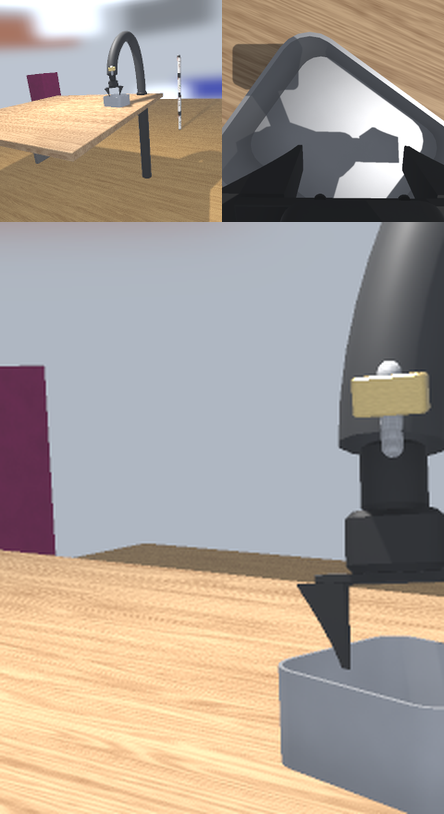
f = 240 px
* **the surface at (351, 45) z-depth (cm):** 22.2
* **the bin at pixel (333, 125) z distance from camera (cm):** 22.1
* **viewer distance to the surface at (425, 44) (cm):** 21.7
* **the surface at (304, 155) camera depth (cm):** 22.3
